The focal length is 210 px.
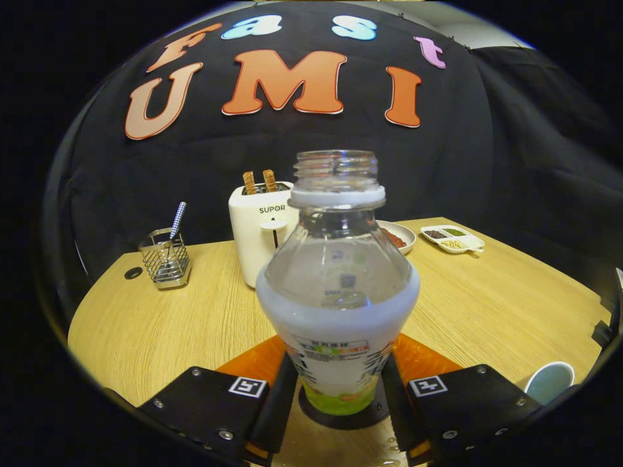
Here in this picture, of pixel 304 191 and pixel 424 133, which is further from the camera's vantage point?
pixel 424 133

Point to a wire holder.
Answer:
[166,262]

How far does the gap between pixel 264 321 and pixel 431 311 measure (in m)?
0.237

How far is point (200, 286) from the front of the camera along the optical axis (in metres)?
0.323

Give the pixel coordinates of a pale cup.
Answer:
[549, 381]

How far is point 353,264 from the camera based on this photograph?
0.225ft

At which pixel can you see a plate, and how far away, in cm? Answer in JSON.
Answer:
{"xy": [401, 233], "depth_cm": 49.8}

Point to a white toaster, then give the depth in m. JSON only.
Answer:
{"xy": [257, 237], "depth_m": 0.285}

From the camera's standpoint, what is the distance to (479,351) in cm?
16.0

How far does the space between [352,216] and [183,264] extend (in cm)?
39.5

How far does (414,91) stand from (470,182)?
524 mm

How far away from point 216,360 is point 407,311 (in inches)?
9.04

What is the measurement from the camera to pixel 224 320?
24.9 cm

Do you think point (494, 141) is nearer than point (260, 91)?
No

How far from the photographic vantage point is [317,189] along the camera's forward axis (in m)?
0.069

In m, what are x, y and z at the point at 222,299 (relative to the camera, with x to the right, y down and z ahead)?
(-0.140, 0.113, 0.294)

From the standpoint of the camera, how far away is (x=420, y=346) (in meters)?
0.096

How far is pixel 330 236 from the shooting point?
72 mm

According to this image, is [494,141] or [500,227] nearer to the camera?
[494,141]

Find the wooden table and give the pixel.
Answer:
[166, 323]

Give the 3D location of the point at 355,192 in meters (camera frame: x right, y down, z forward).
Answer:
(0.014, -0.015, 0.067)

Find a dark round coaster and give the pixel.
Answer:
(345, 421)

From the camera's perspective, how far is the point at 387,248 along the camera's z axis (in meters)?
0.076
